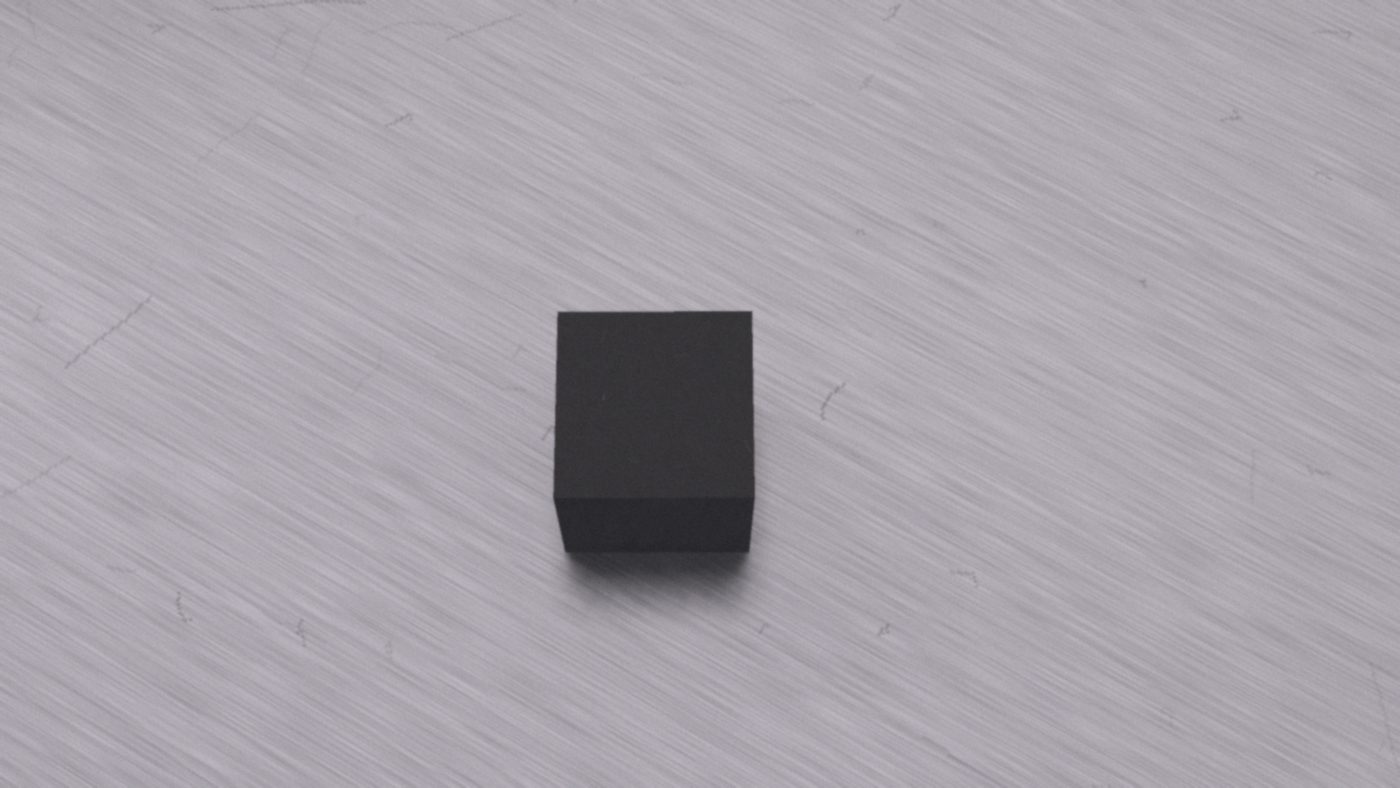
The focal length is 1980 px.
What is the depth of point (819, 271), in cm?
39.6
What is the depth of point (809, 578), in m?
0.374
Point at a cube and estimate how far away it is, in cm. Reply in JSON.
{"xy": [654, 431], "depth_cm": 34.7}
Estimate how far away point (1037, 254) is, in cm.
39.7
